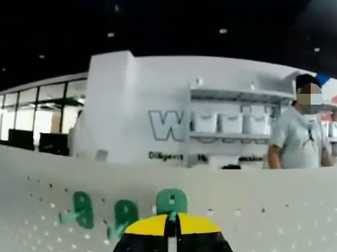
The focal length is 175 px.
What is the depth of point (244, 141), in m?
2.461
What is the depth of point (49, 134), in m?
3.031
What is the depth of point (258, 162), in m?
2.382
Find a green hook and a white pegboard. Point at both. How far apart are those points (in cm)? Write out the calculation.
Green hook: at (171, 201), depth ≈ 13.0 cm
White pegboard: at (268, 209), depth ≈ 13.7 cm
Offset in the image plane ≈ 9.4 cm
Depth offset = 13.7 − 13.0 = 0.7 cm
Straight-line distance = √(offset in the image plane² + depth offset²) = √(9.4² + 0.7²) = 9.4 cm
